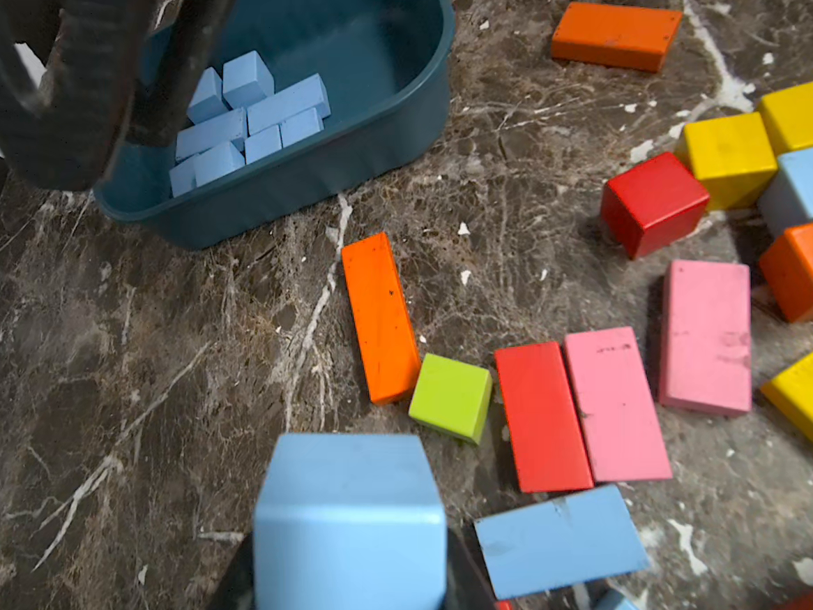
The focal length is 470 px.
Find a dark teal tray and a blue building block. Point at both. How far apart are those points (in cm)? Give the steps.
Dark teal tray: at (343, 12), depth ≈ 35.8 cm
Blue building block: at (347, 518), depth ≈ 7.2 cm
Difference in the image plane ≈ 22.7 cm
Depth difference = 35.8 - 7.2 = 28.6 cm
Straight-line distance = sqrt(difference in the image plane^2 + depth difference^2) = sqrt(22.7^2 + 28.6^2) = 36.5 cm
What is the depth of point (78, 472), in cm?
31.0
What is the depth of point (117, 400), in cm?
32.2
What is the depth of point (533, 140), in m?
0.28
